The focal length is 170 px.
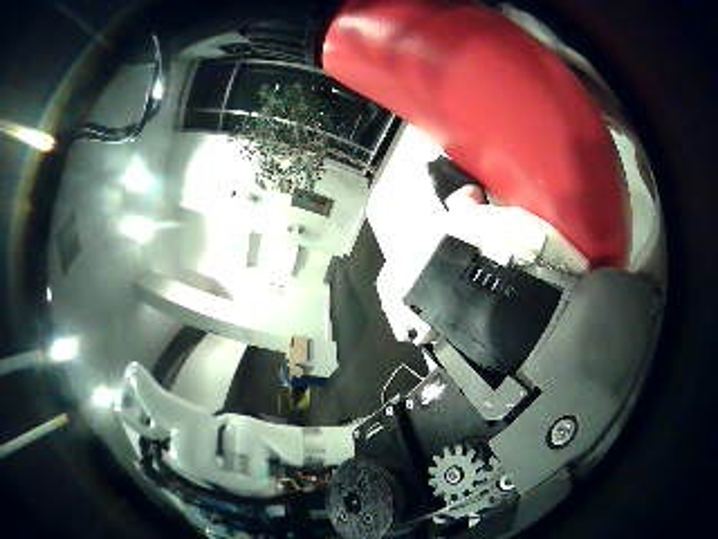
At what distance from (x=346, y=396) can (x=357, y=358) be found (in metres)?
0.613

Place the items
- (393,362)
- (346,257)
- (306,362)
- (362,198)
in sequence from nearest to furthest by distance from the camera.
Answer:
(393,362)
(306,362)
(362,198)
(346,257)

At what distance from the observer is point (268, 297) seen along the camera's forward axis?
12.043ft

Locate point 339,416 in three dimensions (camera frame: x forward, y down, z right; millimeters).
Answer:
(1869, 2165, -256)

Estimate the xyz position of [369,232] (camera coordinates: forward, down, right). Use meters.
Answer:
(2.819, -0.540, 0.188)

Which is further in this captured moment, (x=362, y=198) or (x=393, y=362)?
(x=362, y=198)

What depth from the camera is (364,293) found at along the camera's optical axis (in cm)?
230.5

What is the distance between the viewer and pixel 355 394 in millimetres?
1724

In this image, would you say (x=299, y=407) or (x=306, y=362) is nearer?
(x=306, y=362)

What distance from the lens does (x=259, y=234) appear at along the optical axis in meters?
3.175

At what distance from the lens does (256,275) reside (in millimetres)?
3676

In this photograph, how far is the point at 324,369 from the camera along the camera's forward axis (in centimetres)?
239.4

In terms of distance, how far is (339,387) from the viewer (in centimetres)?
216.4

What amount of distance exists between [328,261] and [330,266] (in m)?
0.127

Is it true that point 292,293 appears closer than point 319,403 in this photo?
No

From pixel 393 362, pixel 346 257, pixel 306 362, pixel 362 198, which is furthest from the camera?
pixel 346 257

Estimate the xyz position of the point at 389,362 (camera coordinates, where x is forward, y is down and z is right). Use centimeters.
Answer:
(138.6, 89.1, 28.4)

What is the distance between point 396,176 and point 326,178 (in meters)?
2.297

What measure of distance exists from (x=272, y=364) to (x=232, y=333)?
200.1 cm

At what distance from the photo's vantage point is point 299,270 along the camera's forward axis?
157.51 inches

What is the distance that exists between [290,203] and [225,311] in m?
2.297

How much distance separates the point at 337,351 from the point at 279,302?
1.800 m

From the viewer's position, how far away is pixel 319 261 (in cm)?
400.0
